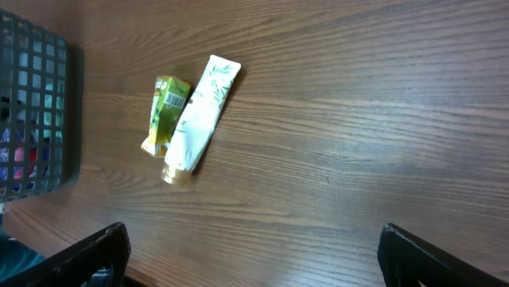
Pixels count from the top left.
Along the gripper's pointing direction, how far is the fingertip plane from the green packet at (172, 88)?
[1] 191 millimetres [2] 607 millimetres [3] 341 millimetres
3
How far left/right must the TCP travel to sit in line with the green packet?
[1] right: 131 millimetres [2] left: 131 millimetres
2
